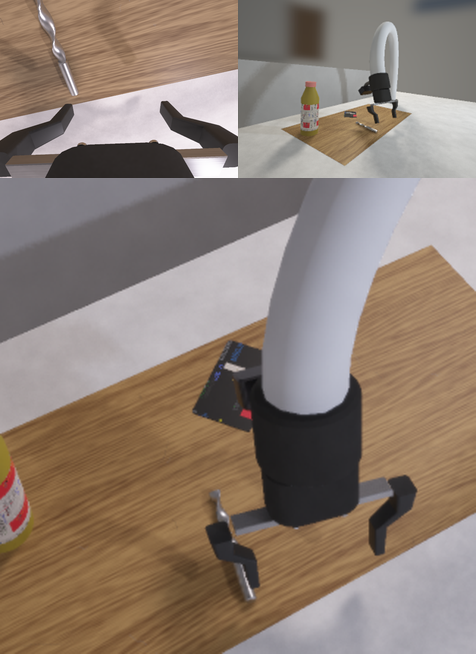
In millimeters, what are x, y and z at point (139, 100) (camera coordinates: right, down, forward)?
(28, 16, 164)

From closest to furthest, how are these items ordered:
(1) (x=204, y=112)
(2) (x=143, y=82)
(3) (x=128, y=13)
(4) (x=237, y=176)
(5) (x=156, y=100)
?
(3) (x=128, y=13) < (2) (x=143, y=82) < (5) (x=156, y=100) < (1) (x=204, y=112) < (4) (x=237, y=176)

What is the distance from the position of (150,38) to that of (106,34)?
1.54 inches

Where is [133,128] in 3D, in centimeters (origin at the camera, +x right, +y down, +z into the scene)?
(2.6, 7.0, 21.2)

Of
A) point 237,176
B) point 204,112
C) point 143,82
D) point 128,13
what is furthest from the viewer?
point 237,176

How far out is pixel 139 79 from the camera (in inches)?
5.48

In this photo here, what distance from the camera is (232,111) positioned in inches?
7.58

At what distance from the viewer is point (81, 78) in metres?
0.13

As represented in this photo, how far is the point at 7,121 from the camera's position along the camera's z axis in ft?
0.59

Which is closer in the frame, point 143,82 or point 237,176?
point 143,82

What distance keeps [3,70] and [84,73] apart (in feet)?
0.27

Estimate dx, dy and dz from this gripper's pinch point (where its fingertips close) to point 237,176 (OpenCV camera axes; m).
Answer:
(0.531, 0.370, 0.412)

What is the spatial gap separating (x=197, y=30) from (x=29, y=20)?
0.14 metres

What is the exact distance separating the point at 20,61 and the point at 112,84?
9.5cm

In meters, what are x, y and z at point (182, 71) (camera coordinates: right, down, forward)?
(0.072, -0.020, 0.134)

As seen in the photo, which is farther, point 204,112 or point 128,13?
point 204,112

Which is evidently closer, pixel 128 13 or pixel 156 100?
pixel 128 13

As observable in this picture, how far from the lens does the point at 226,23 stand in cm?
10.3

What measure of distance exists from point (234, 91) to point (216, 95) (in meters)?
0.02

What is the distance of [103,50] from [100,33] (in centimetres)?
1.6

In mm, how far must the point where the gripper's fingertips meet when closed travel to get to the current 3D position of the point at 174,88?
82

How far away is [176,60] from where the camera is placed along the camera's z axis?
0.12 m

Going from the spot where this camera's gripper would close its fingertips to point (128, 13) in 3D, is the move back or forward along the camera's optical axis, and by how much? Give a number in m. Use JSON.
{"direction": "back", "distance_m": 0.026}

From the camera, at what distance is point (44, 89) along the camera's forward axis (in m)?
0.14

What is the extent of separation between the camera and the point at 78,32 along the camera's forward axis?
0.10 m

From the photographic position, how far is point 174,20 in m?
0.10

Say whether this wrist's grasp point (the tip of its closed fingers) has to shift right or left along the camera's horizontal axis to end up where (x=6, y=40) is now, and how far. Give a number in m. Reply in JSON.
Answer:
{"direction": "left", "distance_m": 0.095}
